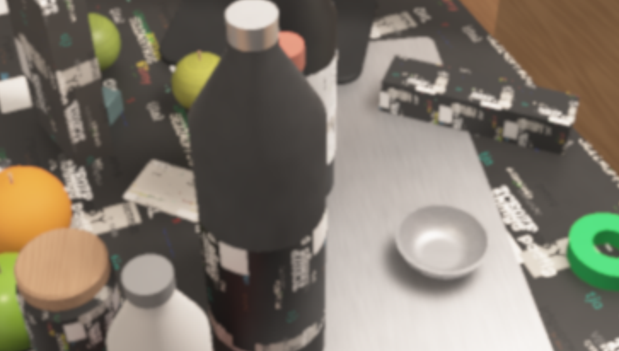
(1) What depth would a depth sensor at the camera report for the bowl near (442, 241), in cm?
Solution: 83.3 centimetres
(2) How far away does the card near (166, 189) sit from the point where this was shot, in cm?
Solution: 88.1 centimetres
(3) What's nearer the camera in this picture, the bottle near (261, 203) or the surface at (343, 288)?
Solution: The bottle near (261, 203)
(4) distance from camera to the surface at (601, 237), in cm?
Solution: 82.9 centimetres
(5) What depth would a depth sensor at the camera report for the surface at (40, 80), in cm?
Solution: 87.7 centimetres
